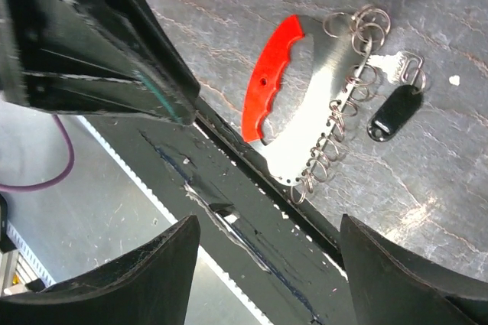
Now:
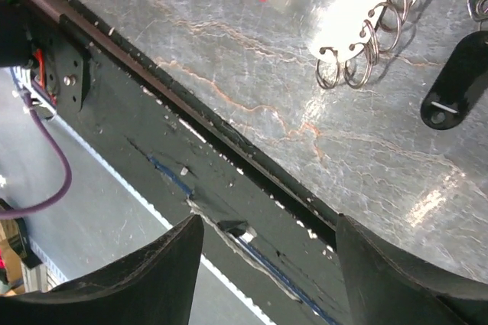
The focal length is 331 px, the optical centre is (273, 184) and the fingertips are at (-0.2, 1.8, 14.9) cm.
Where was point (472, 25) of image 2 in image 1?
[402, 81]
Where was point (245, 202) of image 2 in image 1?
[234, 188]
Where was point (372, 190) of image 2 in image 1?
[332, 181]
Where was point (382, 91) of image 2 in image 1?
[344, 111]
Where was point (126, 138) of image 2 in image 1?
[138, 130]
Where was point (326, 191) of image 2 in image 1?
[298, 181]
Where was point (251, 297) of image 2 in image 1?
[228, 272]
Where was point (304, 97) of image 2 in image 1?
[290, 110]
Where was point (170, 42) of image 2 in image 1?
[192, 59]
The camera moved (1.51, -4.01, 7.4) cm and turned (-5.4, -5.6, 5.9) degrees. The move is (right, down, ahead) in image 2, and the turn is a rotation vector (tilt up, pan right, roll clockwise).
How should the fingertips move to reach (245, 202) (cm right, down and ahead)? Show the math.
Same point in image 1: (234, 188)
Lens distortion: small
Corrected for the turn = (234, 188) rotated by (5.4, 5.6, -5.9) degrees = (265, 159)
Parallax in y = 159 − 202 = -43 px
Pixels from centre = 159 − 184 = -25 px
Depth = (focal length × move down − pixels from centre × move ahead) / parallax = (331 × (-4.01) − (-25) × 7.4) / (-43) = (-1327.31 − (-185)) / (-43) = -1142.31 / (-43) = 26.6 cm
Right of the camera = (x − centre x) × depth / focal length = (245 − 273) × 26.6 / 331 = -2.3 cm
Down from the camera = (y − centre y) × depth / focal length = (202 − 184) × 26.6 / 331 = 1.4 cm
Offset = (right, down, depth) − fingertips = (-2.3, 1.4, 26.6) − (-0.2, 1.8, 14.9) = (-2.1, -0.4, 11.7) cm
If I closed now, would that point be between the fingertips? no
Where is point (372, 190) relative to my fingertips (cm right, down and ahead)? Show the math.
Same point in image 1: (332, 181)
Lens distortion: small
Corrected for the turn = (332, 181) rotated by (5.4, 5.6, -5.9) degrees = (364, 141)
Parallax in y = 141 − 190 = -49 px
Pixels from centre = 141 − 184 = -43 px
Depth = (focal length × move down − pixels from centre × move ahead) / parallax = (331 × (-4.01) − (-43) × 7.4) / (-49) = (-1327.31 − (-318.2)) / (-49) = -1009.11 / (-49) = 20.6 cm
Right of the camera = (x − centre x) × depth / focal length = (372 − 273) × 20.6 / 331 = 6.2 cm
Down from the camera = (y − centre y) × depth / focal length = (190 − 184) × 20.6 / 331 = 0.4 cm
Offset = (right, down, depth) − fingertips = (6.2, 0.4, 20.6) − (-0.2, 1.8, 14.9) = (6.4, -1.4, 5.7) cm
If I closed now, would that point be between the fingertips? no
